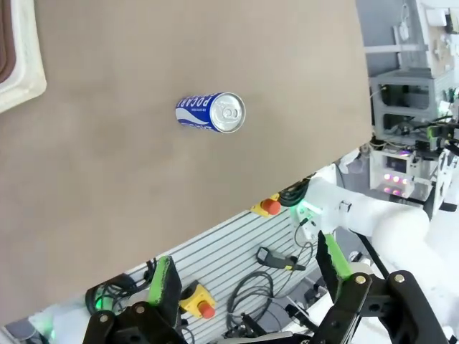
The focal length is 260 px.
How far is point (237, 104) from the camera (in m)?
0.326
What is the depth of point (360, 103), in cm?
67.3
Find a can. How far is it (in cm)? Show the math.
Position in the image: (211, 112)
Edge pixels: (210, 94), (210, 130)
Size in pixels = 130 - 94 = 36 px
Actual size: about 4.5 cm
Distance from the camera = focal length * actual size / size in pixels = 260 * 4.5 / 36 = 32.5 cm
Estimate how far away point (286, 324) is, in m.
0.921
